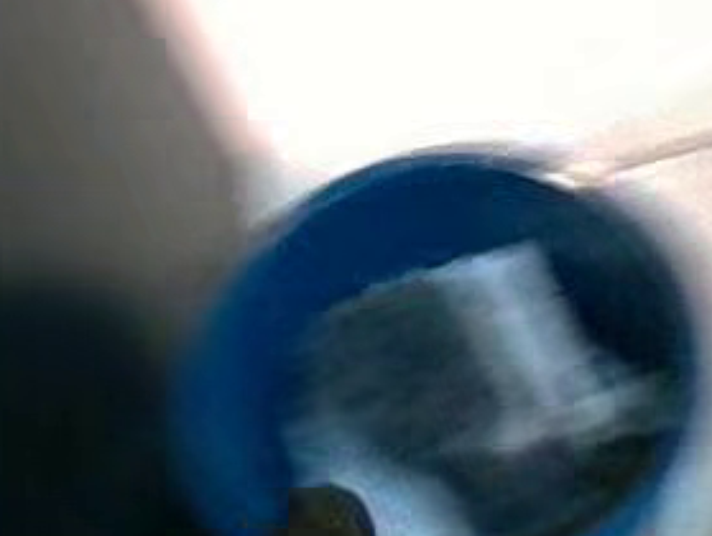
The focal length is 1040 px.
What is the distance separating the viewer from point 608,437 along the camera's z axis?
0.621 metres

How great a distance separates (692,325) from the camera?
56.0 centimetres

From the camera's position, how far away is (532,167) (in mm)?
646

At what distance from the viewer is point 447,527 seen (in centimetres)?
62.7

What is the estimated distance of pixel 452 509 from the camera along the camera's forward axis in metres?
0.633

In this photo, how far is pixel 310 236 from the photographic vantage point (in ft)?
2.113
